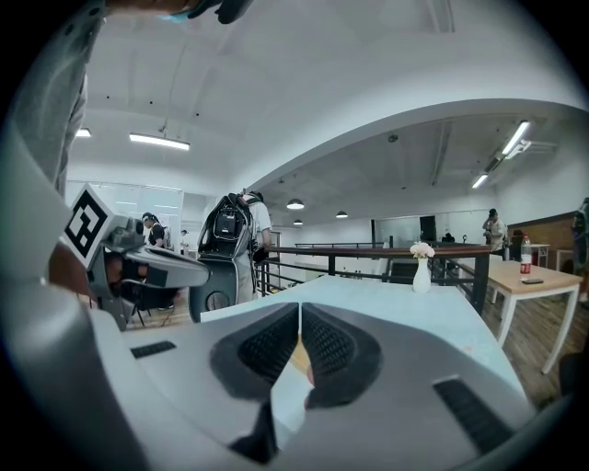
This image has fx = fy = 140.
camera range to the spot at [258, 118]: 2.3 m
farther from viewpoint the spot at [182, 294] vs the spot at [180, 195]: the spot at [180, 195]
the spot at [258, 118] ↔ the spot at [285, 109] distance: 0.8 m
